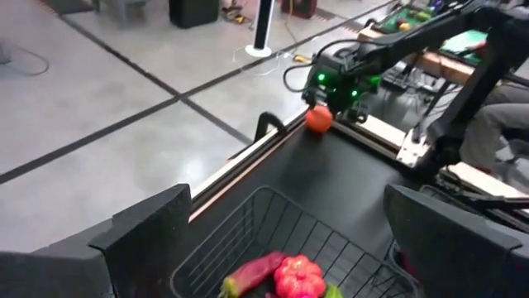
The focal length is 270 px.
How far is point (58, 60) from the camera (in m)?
2.39
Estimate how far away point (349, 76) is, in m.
0.57
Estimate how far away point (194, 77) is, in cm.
258.1
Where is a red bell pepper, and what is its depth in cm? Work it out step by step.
Pixel: (298, 276)
Opposite edges: (274, 276), (321, 276)
Size in the image = 321 - 274 = 47 px
Actual size: about 7.7 cm
Distance from the camera = focal length * actual size / size in the image = 270 * 7.7 / 47 = 44.2 cm
